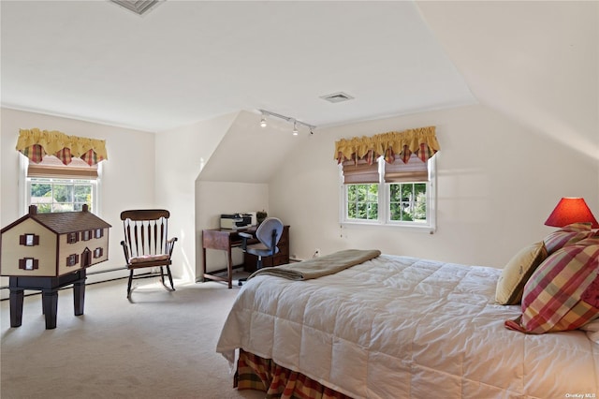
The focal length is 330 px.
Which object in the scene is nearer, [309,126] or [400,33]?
[400,33]

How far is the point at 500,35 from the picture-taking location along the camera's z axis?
1548 mm

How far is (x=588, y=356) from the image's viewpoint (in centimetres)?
117

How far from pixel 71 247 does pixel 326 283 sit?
2.47m

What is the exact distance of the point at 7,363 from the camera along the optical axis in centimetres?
241

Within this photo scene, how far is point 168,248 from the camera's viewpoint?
4465mm

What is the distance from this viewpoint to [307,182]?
17.6 feet

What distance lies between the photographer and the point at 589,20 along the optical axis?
1.07 m

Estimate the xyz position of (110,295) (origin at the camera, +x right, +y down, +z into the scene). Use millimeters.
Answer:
(-2326, 1183, 4086)

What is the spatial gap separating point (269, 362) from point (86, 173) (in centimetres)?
398

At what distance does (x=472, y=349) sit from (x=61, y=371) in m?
2.64

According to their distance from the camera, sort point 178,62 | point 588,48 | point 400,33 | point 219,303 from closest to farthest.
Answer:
1. point 588,48
2. point 400,33
3. point 178,62
4. point 219,303

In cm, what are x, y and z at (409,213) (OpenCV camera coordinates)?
(147, 18, 442)

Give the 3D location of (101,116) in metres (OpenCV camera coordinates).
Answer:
(-2.62, -1.10, 4.39)

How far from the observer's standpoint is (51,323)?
3037 millimetres

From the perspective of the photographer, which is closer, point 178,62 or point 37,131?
point 178,62

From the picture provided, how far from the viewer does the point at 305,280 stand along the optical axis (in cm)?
212

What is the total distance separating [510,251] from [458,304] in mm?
2478

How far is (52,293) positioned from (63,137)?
224cm

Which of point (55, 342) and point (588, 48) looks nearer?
point (588, 48)

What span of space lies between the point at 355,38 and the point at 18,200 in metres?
4.28

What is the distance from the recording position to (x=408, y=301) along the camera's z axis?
177cm

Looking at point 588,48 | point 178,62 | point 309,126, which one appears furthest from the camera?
point 309,126
